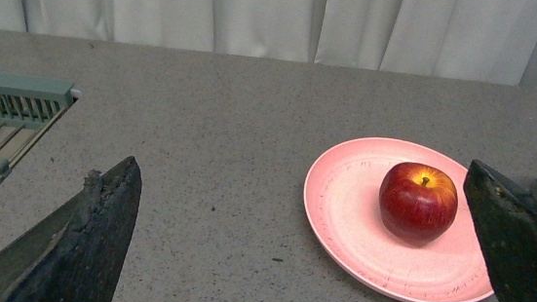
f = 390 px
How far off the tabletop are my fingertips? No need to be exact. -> 279mm
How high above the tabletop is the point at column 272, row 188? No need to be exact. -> 0mm
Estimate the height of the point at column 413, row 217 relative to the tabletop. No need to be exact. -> 56mm
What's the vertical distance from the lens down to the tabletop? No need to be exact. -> 349mm
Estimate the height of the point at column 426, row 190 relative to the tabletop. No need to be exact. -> 75mm
